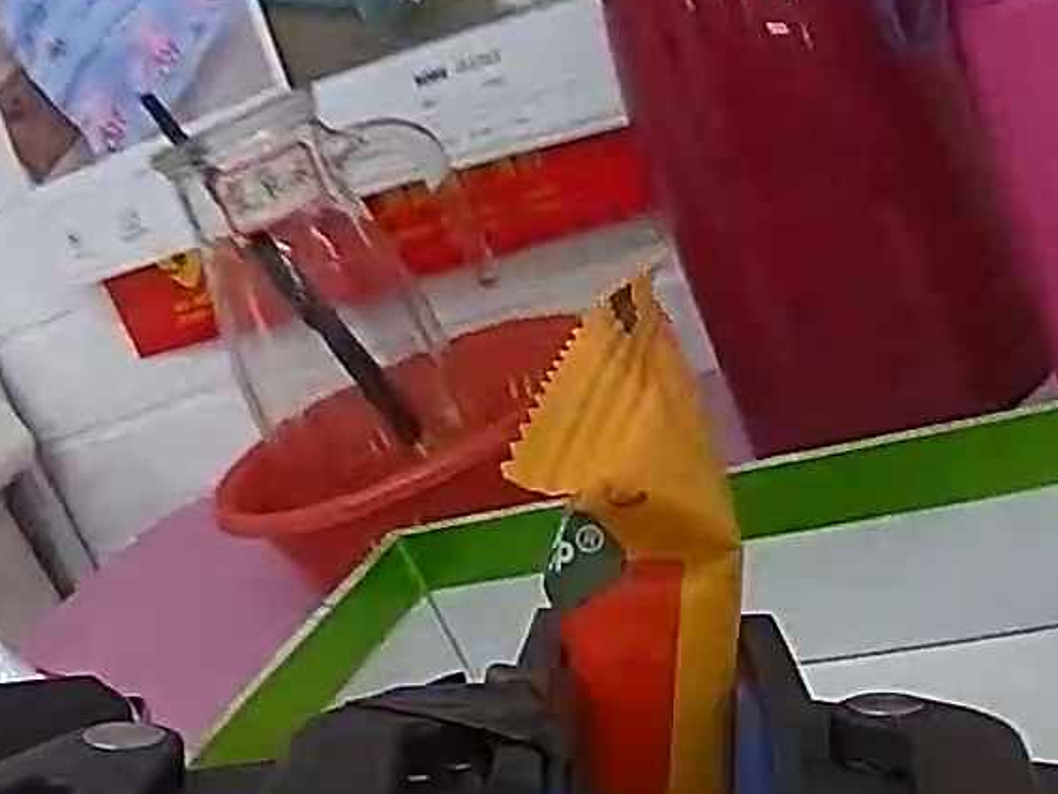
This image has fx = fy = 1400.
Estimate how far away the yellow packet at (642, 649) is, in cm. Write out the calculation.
True span ≈ 1.6 cm
Endpoints: (568, 663), (737, 633)
Span in the image = √((737 − 568)² + (663 − 633)²) = 172 px
Depth = focal length × true span ÷ span in the image = 1400 × 1.6 ÷ 172 = 13.0 cm
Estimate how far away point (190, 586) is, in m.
0.686
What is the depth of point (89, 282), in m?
0.759
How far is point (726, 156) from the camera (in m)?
0.525
